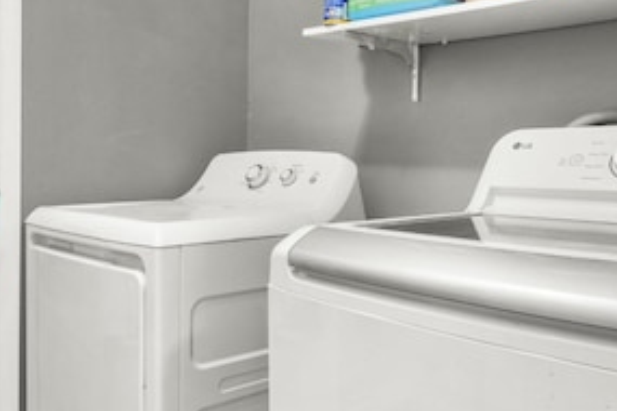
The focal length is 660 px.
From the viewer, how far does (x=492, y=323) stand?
830 millimetres

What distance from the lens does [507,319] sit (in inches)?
32.4

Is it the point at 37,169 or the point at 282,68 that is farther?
the point at 282,68

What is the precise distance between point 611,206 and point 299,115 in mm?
1189

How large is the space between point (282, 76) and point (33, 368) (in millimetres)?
1238

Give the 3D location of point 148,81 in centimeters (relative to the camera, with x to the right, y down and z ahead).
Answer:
(-53, -41, 211)

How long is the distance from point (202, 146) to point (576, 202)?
1.33m

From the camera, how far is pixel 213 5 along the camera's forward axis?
2.29 m

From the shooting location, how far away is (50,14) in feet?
6.12

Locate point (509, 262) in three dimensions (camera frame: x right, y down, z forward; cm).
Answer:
(25, 7, 84)

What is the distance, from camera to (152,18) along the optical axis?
2.11 metres

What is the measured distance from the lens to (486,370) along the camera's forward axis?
0.83 meters

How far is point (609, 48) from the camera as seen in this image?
156 cm

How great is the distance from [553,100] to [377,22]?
47cm

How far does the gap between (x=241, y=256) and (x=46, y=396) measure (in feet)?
2.41

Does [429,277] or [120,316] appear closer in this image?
[429,277]

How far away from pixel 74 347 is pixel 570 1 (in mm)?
1373

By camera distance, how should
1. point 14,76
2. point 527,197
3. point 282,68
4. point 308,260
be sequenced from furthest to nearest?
point 282,68
point 14,76
point 527,197
point 308,260

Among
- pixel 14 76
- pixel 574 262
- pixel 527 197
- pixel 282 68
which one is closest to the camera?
pixel 574 262

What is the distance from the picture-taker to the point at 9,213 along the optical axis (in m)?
1.82

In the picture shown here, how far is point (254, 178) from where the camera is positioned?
1.99 m

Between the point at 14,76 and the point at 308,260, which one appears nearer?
the point at 308,260

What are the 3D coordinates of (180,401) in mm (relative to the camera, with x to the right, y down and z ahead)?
(-270, 406, 1376)
